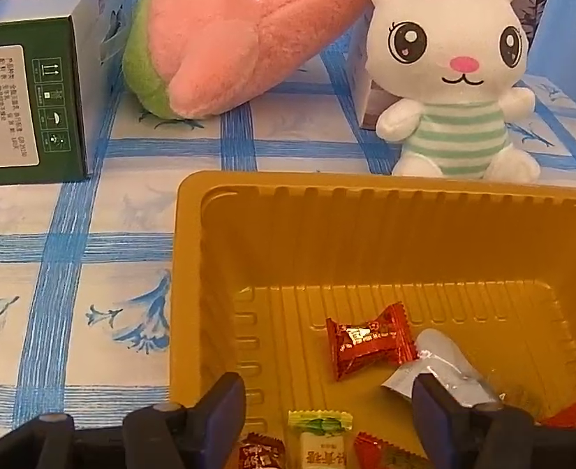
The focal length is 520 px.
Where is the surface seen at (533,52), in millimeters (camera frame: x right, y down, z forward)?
(332, -255, 631)

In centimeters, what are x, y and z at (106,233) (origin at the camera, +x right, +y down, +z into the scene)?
(-12.0, -0.1, 32.9)

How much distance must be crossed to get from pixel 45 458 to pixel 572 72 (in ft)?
2.467

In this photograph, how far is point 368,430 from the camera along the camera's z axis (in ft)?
0.818

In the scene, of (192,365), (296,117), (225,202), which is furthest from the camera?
(296,117)

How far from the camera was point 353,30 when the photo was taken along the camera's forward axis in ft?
1.493

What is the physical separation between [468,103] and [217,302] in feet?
0.736

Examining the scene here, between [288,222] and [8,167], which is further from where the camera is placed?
[8,167]

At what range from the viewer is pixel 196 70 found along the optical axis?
0.350m

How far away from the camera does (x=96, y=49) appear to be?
360 mm

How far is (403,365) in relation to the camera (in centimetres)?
26.5

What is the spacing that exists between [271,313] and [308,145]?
0.181 m

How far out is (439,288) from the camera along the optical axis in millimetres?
320

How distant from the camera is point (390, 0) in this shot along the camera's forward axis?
1.115 feet

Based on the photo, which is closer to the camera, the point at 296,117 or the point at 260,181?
the point at 260,181

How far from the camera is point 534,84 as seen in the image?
604mm

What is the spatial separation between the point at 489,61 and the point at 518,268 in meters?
0.144

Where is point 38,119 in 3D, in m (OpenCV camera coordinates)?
(-0.172, -0.079, 0.322)

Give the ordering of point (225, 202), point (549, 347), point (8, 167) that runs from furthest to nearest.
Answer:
1. point (8, 167)
2. point (549, 347)
3. point (225, 202)

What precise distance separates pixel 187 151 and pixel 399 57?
0.178m

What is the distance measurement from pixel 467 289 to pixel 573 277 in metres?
0.076

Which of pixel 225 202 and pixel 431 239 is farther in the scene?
pixel 431 239

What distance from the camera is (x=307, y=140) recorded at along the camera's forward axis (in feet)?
1.424
